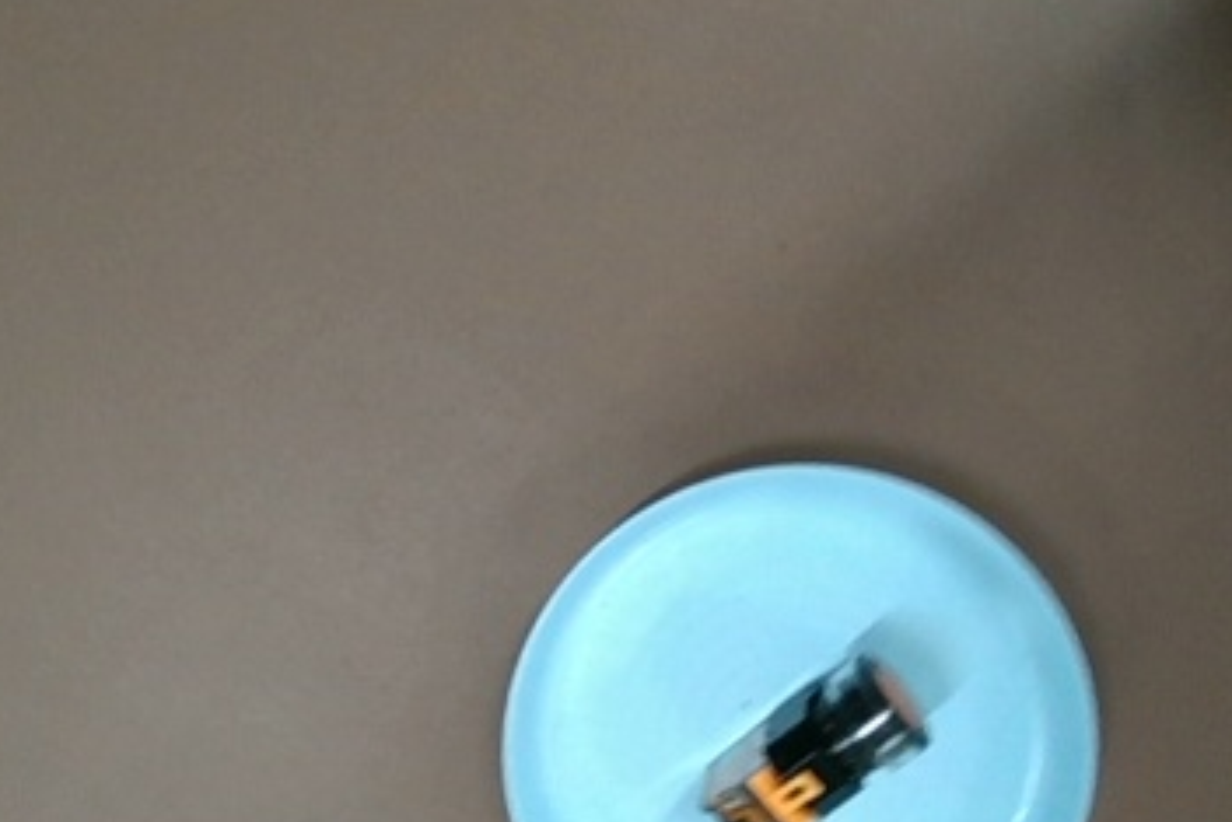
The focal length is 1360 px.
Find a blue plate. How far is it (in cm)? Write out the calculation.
Position in the image: (754, 578)
Edges: (505, 748), (1097, 748)
Size in the image = 1097 − 505 = 592 px
True size ≈ 18.7 cm
Depth = focal length × true size ÷ size in the image = 1360 × 18.7 ÷ 592 = 43.0 cm
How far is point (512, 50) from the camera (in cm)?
40.9
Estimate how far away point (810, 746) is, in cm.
40.6
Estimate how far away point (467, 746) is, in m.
0.446
